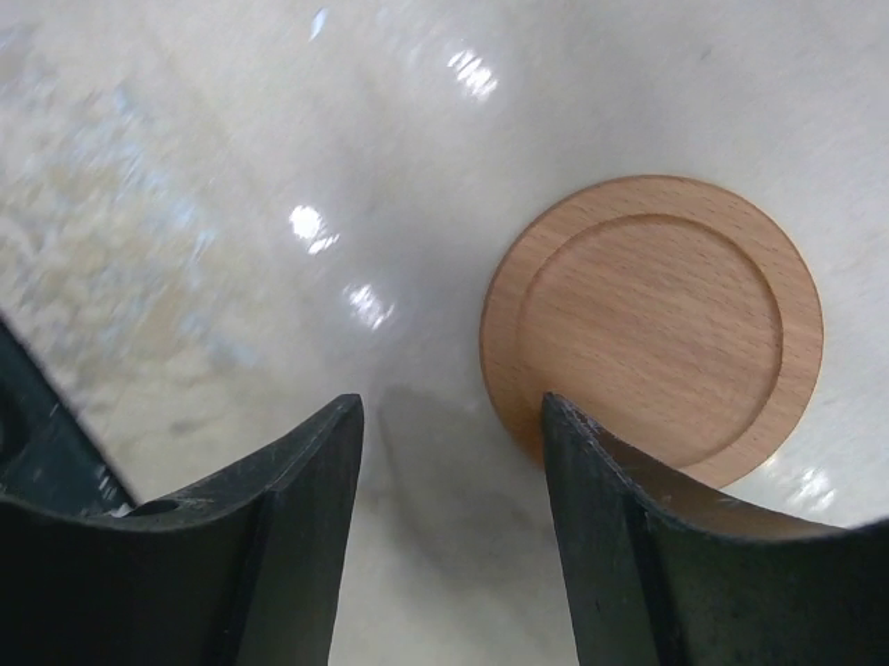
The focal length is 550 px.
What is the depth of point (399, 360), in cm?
16.4
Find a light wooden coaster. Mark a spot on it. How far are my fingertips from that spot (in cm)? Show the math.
Where the fingertips would meet: at (450, 407), depth ≈ 14.9 cm
Light wooden coaster: at (653, 301), depth ≈ 14.5 cm
Ahead = object depth - fingertip depth = 14.5 - 14.9 = -0.4 cm
Right of the fingertips ≈ 5.4 cm
Down from the fingertips ≈ -2.9 cm
Total distance = √(ahead² + right² + down²) = √((-0.4)² + 5.4² + (-2.9)²) = 6.1 cm
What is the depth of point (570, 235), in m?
0.148
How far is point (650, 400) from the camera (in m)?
0.148
